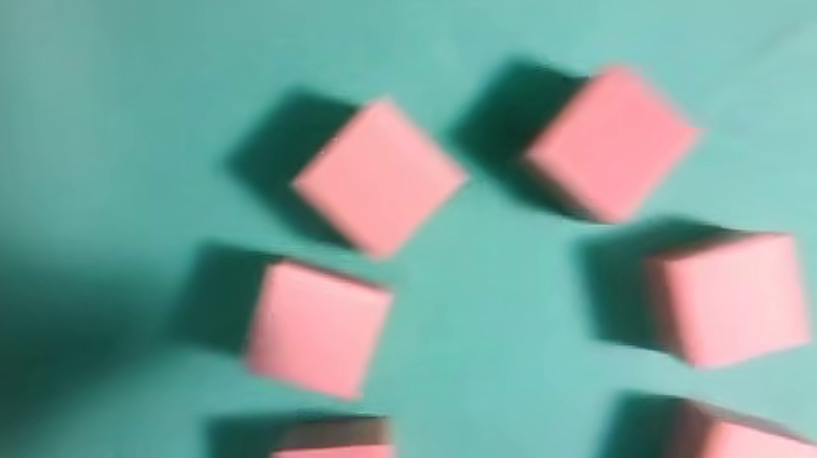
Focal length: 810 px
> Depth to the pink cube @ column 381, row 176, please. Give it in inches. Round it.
8
